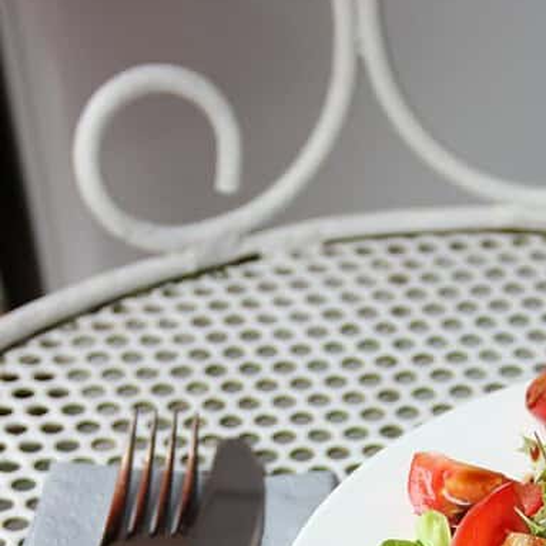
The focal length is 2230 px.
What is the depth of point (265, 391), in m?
0.884
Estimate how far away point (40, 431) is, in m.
0.851
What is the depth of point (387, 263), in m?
0.965
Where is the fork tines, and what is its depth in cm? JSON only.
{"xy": [140, 503], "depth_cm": 78.5}
